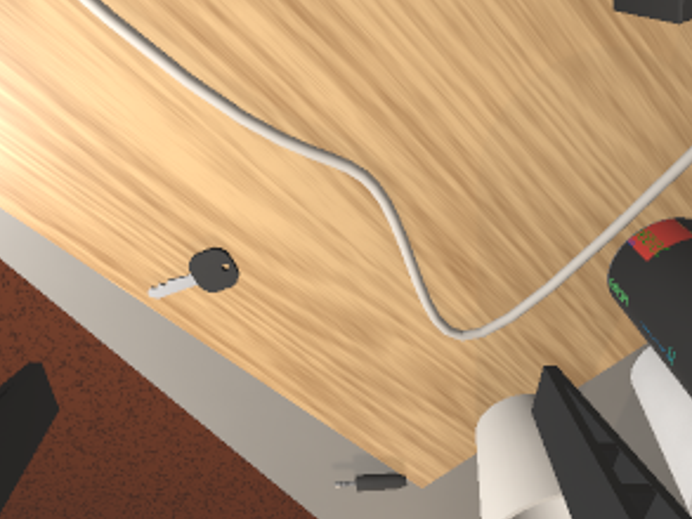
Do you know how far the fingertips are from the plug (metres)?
0.247 m
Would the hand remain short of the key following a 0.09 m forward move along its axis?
yes
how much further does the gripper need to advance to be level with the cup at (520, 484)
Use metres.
0.082 m
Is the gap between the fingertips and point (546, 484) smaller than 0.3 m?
yes
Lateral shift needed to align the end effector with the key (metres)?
0.060 m left
